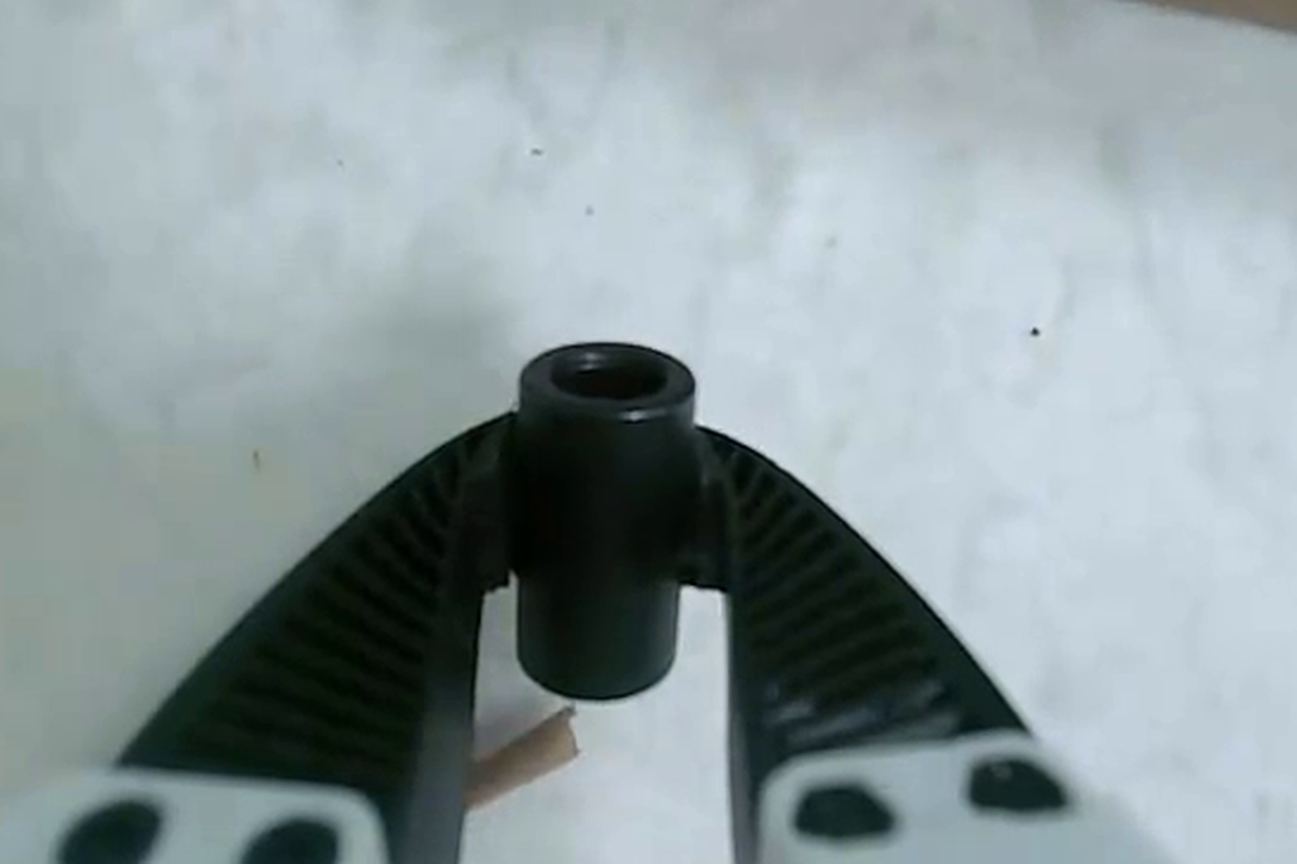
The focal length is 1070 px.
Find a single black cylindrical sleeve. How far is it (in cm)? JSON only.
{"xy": [603, 543], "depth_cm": 11.4}
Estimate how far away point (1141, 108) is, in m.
0.163
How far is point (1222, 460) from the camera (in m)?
0.156
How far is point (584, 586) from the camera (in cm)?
11.7
